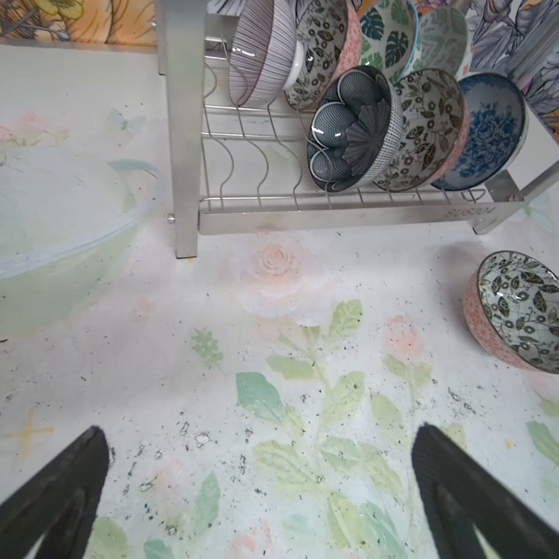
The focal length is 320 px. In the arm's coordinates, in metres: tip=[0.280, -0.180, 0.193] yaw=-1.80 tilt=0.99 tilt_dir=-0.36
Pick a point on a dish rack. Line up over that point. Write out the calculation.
Dish rack: pixel (184, 141)
Where the gripper would land: (214, 456)
Gap right in the picture ≈ -0.040 m
Gap up in the picture ≈ 0.161 m
Picture right, in the arm's axes = (cos(yaw), sin(yaw)) = (cos(-1.80), sin(-1.80)) = (-0.227, -0.974)
Picture up, in the arm's axes = (-sin(yaw), cos(yaw)) = (0.974, -0.227)
Move = gap right × picture right + gap up × picture up = -0.040 × (-0.227, -0.974) + 0.161 × (0.974, -0.227) = (0.166, 0.002) m
Goal = tip + move = (0.280, -0.180) + (0.166, 0.002) = (0.446, -0.178) m
Distance to move = √(0.166² + 0.002²) = 0.166 m
Lined up to begin with (within 0.02 m)? 0.166 ≥ 0.02, so no
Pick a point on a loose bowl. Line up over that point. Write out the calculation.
Loose bowl: pixel (526, 313)
Where the gripper would land: (214, 456)
Gap right in the picture ≈ 0.331 m
Gap up in the picture ≈ 0.125 m
Picture right, in the arm's axes = (cos(yaw), sin(yaw)) = (cos(-1.80), sin(-1.80)) = (-0.227, -0.974)
Picture up, in the arm's axes = (-sin(yaw), cos(yaw)) = (0.974, -0.227)
Move = gap right × picture right + gap up × picture up = 0.331 × (-0.227, -0.974) + 0.125 × (0.974, -0.227) = (0.047, -0.351) m
Goal = tip + move = (0.280, -0.180) + (0.047, -0.351) = (0.327, -0.531) m
Distance to move = √(0.047² + (-0.351)²) = 0.354 m
Lined up to begin with (within 0.02 m)? 0.354 ≥ 0.02, so no
